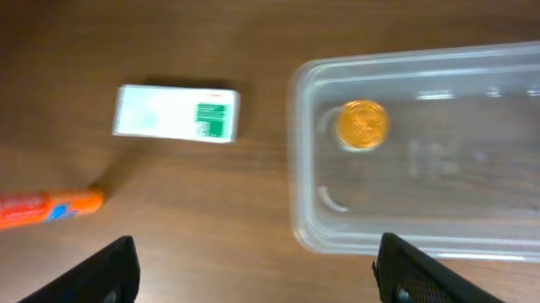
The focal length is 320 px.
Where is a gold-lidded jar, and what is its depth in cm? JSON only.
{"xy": [362, 124], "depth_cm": 26.0}
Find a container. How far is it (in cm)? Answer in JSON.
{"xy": [460, 186], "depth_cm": 28.9}
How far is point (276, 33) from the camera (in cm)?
33.8
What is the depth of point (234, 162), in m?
0.332
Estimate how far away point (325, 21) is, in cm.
32.9
